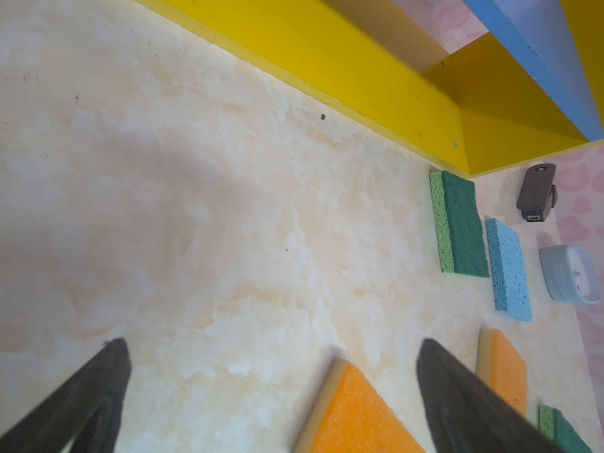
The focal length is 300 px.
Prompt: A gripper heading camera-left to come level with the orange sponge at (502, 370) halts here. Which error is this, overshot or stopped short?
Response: overshot

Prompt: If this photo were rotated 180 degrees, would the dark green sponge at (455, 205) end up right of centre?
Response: no

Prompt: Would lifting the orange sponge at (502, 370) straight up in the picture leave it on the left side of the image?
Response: no

